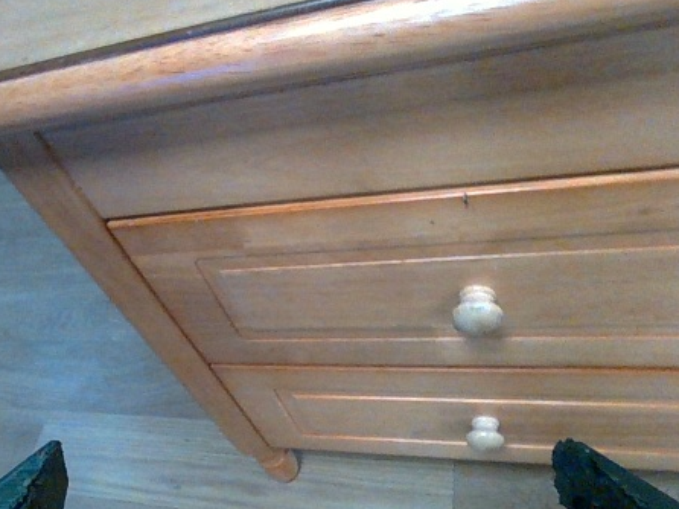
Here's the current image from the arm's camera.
Which side edge, left or right, could the round pale knob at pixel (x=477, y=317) reach only after the longer sideways trip?
1: left
2: right
1
Suppose the round pale knob gets bumped leftward in the photo. Does that move it toward the centre?
1: yes
2: no
1
